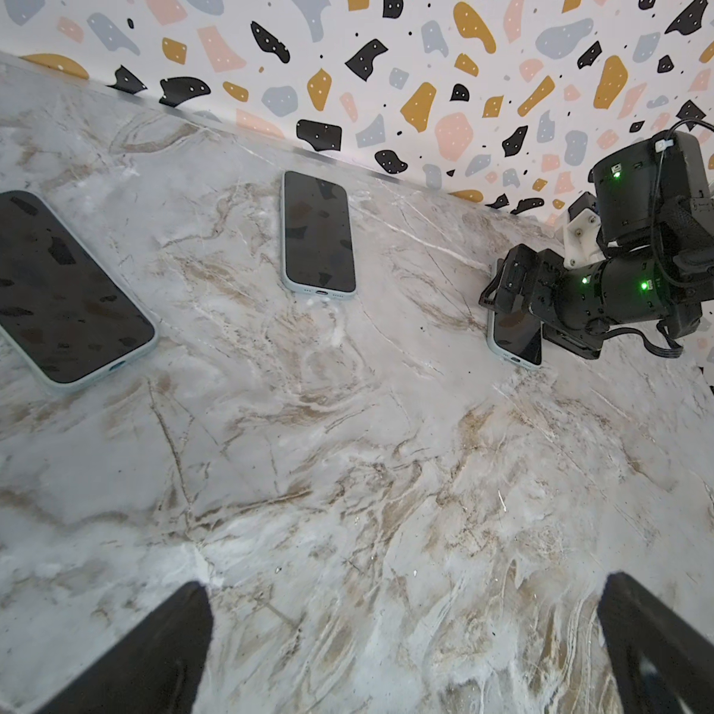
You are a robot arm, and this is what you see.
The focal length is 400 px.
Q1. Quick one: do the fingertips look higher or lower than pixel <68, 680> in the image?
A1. Higher

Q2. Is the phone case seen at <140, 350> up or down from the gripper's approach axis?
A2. Down

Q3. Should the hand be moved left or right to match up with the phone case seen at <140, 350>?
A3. Left

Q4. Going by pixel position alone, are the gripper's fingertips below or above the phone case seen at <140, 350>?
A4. Below

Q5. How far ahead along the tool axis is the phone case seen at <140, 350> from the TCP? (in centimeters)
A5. 20.6 centimeters

